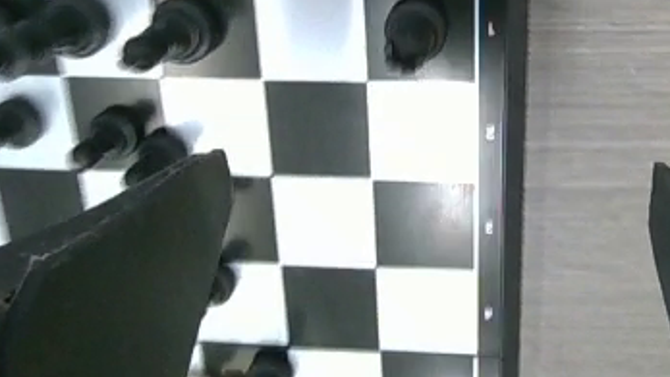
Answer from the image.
> i want the board at x=371, y=250 where the black pawn at x=186, y=31 is. how far left/right, up/down and forward/back in camera terms?
1) right 4.8 centimetres; down 6.7 centimetres; back 3.1 centimetres
2) left 4.8 centimetres; up 6.7 centimetres; back 3.1 centimetres
3) left 4.8 centimetres; down 6.7 centimetres; back 3.1 centimetres
4) right 4.8 centimetres; up 6.7 centimetres; back 3.1 centimetres
2
> The black pawn wider than 4 centimetres?
1) Yes
2) No
2
